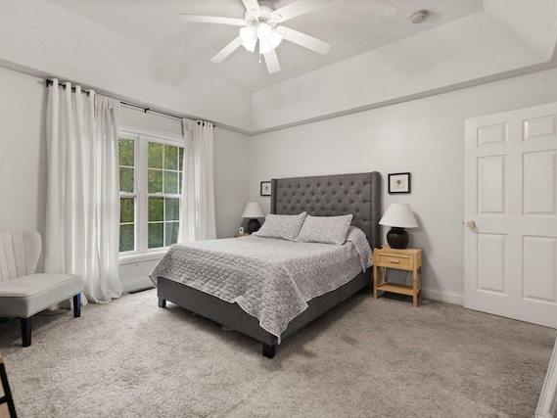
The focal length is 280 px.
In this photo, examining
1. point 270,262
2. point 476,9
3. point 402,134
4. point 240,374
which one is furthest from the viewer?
point 402,134

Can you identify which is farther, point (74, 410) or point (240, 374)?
point (240, 374)

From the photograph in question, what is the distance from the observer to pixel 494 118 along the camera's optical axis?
9.66 feet

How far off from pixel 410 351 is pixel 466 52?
3.05 metres

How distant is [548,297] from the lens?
2714 mm

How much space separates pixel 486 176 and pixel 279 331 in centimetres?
263

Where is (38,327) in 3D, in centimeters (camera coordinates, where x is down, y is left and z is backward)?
(107, 218, -246)

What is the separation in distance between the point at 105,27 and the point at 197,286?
305 cm

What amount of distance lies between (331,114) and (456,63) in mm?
1512

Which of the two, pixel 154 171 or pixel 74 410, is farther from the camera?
pixel 154 171

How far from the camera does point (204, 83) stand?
13.8 feet

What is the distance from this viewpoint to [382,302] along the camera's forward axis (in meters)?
3.33

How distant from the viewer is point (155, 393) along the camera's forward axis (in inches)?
65.4

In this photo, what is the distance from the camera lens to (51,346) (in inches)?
84.8

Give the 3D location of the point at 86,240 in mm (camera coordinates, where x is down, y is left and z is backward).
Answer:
(355, 2180, -3098)

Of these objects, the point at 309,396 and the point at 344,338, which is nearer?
the point at 309,396

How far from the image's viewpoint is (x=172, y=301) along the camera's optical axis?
9.52ft

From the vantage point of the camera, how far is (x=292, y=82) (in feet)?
14.5

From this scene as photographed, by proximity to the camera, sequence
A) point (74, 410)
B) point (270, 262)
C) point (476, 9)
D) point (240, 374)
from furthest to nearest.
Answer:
point (476, 9)
point (270, 262)
point (240, 374)
point (74, 410)

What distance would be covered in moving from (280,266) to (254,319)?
0.45m

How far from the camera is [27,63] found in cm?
260

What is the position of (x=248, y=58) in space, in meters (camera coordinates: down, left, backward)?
(-2.05, 0.42, -3.82)

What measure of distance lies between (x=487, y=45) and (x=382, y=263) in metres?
2.51
